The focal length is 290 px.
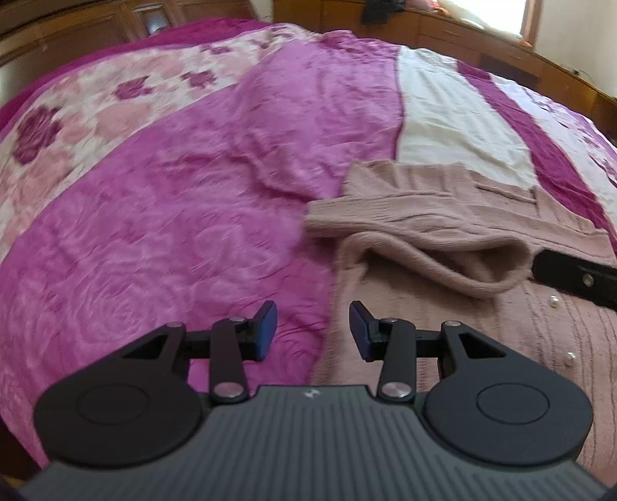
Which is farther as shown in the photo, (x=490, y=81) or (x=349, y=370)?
(x=490, y=81)

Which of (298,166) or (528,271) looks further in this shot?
(298,166)

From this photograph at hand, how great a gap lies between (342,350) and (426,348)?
90 mm

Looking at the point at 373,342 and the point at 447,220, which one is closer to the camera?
the point at 373,342

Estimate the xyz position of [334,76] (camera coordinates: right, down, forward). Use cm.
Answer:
(5.3, -40.4, 63.4)

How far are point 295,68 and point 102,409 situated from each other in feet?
2.38

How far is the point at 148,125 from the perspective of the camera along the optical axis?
390 mm

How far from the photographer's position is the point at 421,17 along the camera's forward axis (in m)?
1.58

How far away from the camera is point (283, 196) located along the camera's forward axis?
1.019 feet

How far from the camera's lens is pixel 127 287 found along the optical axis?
201 millimetres

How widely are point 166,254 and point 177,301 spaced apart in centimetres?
5.1

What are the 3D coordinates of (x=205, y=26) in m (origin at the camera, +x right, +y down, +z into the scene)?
(-0.406, -0.804, 0.807)

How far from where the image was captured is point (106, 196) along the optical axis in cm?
27.4

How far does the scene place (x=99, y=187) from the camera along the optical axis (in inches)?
11.18

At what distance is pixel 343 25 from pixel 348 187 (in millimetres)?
2156

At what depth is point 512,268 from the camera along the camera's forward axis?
20.0 cm

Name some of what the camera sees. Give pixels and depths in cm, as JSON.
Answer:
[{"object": "sweater", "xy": [444, 247], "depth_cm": 21.8}, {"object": "bed", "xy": [154, 231], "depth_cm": 25.1}]

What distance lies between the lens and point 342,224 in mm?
235
